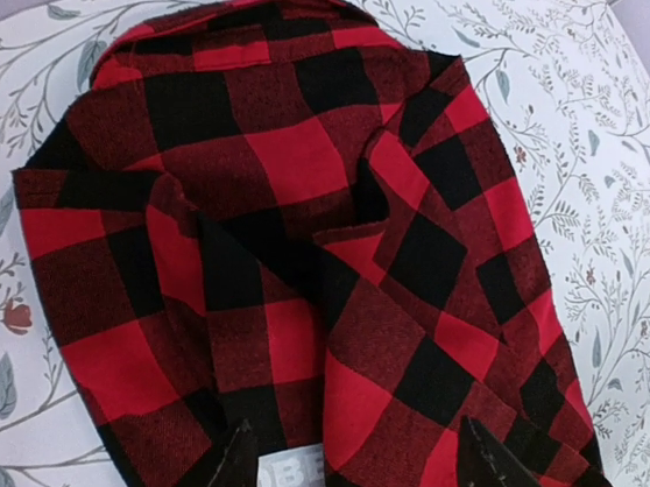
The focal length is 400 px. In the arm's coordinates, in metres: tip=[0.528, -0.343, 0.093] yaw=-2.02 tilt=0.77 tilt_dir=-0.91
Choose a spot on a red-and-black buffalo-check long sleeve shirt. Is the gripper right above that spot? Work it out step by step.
Red-and-black buffalo-check long sleeve shirt: pixel (278, 227)
Spot straight below the gripper: (296, 398)
Offset right in the picture ≈ -0.007 m
Offset up in the picture ≈ 0.072 m
Picture right, in the arm's axes = (cos(yaw), sin(yaw)) = (cos(-2.02), sin(-2.02)) = (-0.434, -0.901)
Picture up, in the arm's axes = (-sin(yaw), cos(yaw)) = (0.901, -0.434)
Move = offset right × picture right + offset up × picture up = -0.007 × (-0.434, -0.901) + 0.072 × (0.901, -0.434) = (0.068, -0.025) m
Goal = tip + move = (0.528, -0.343) + (0.068, -0.025) = (0.596, -0.368) m
Distance to move = √(0.068² + (-0.025)²) = 0.072 m
Lined up (within 0.02 m)? 0.072 ≥ 0.02, so no
